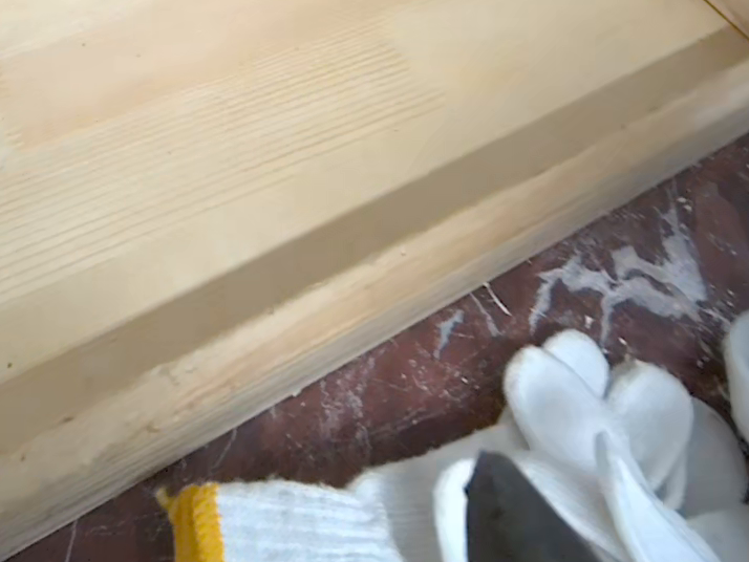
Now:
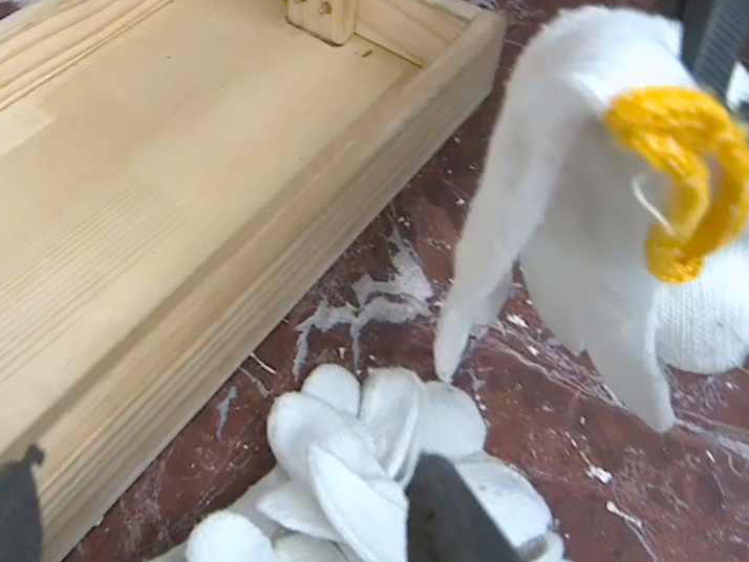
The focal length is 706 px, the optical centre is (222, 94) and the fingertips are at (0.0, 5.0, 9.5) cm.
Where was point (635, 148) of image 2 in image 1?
out of view
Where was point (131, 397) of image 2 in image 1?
[394, 296]
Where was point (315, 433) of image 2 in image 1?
[569, 409]
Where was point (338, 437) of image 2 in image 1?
[601, 426]
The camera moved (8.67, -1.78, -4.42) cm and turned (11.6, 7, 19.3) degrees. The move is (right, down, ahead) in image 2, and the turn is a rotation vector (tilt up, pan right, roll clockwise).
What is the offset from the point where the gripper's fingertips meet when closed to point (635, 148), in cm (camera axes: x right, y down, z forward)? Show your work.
In image 1: out of view, so can't triangulate
Depth by eye ≈ 12.5 cm
Right of the camera = (x - centre x) * depth / focal length = (635 - 222) * 12.5 / 706 = 7.3 cm
Down from the camera = (y - centre y) * depth / focal length = (148 - 94) * 12.5 / 706 = 1.0 cm
Offset = (right, down, depth) - fingertips = (7.3, 1.0, 12.5) - (0.0, 5.0, 9.5) = (7.3, -4.0, 3.0) cm
Would the fingertips close on that exact spot? no
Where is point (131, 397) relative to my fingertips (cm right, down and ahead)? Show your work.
In image 1: (394, 296)
Lens distortion: small
Without the rotation = (394, 296) rotated by (-11.6, -7, -19.3) degrees = (399, 392)
Shift in x = 399 - 131 = 268 px
Pixels from centre = 399 - 222 = 177 px
Depth = (focal length * move right - pixels from centre * move ahead) / shift = (706 * 8.67 - 177 * (-4.42)) / 268 = (6121.02 - (-782.34)) / 268 = 6903.36 / 268 = 25.8 cm
Right of the camera ≈ -3.3 cm
Down from the camera ≈ 10.4 cm
Offset = (right, down, depth) - fingertips = (-3.3, 10.4, 25.8) - (0.0, 5.0, 9.5) = (-3.3, 5.4, 16.3) cm
Would the fingertips close on that exact spot? no
